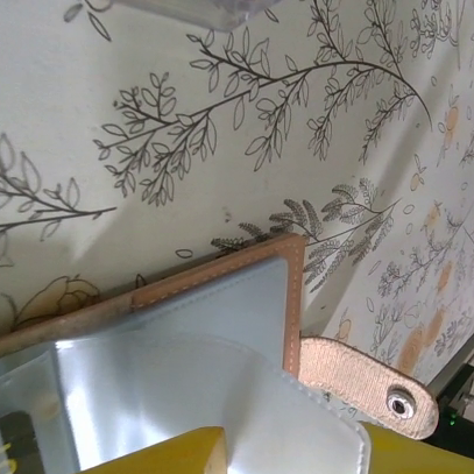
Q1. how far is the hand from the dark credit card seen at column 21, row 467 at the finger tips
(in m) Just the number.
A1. 0.049

